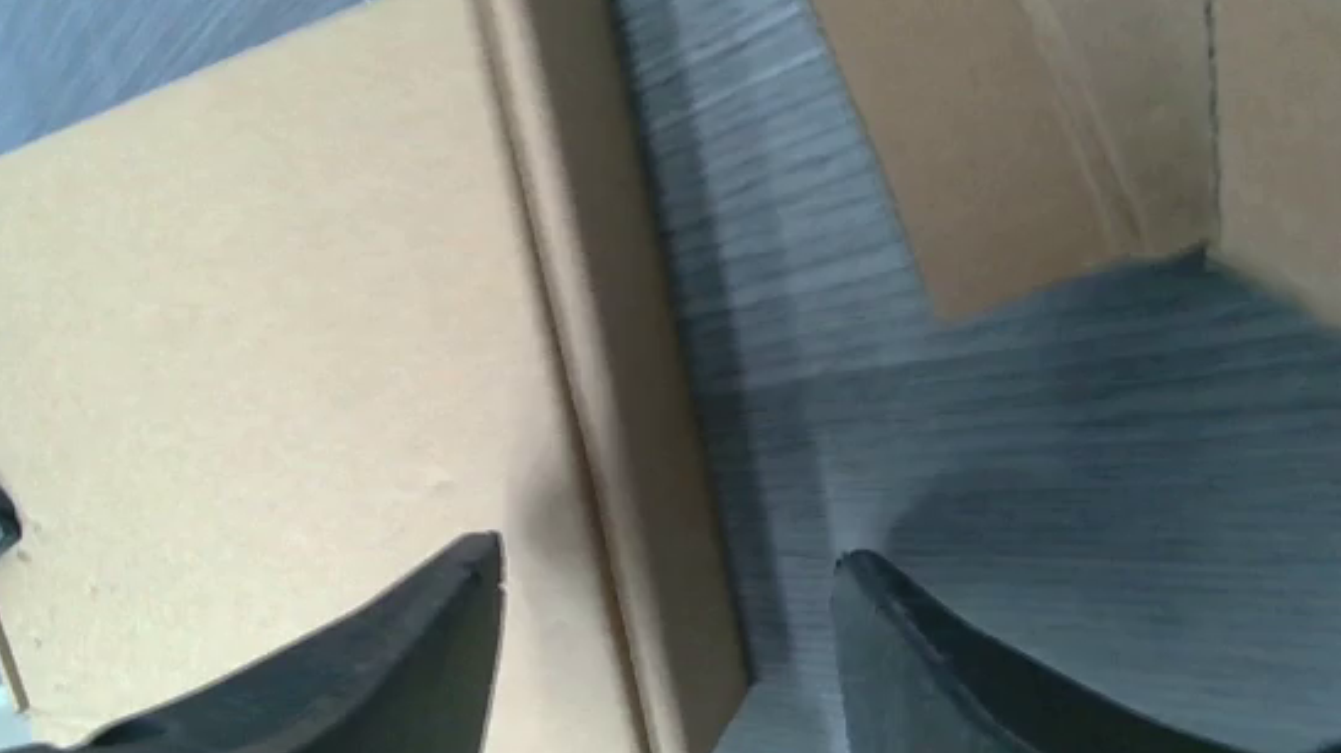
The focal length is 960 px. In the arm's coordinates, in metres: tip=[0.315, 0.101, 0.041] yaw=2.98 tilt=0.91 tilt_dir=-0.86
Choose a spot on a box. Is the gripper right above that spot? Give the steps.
Box: pixel (312, 315)
Where the gripper would land: (774, 514)
Gap right in the picture ≈ -0.066 m
Gap up in the picture ≈ 0.032 m
Picture right, in the arm's axes = (cos(yaw), sin(yaw)) = (cos(2.98), sin(2.98)) = (-0.987, 0.161)
Picture up, in the arm's axes = (-sin(yaw), cos(yaw)) = (-0.161, -0.987)
Move = gap right * picture right + gap up * picture up = -0.066 * (-0.987, 0.161) + 0.032 * (-0.161, -0.987) = (0.060, -0.042) m
New position = tip + move = (0.315, 0.101) + (0.060, -0.042) = (0.375, 0.059) m
Distance to move = sqrt(0.060^2 + (-0.042)^2) = 0.073 m
Lined up (within 0.02 m)? 0.073 >= 0.02, so no
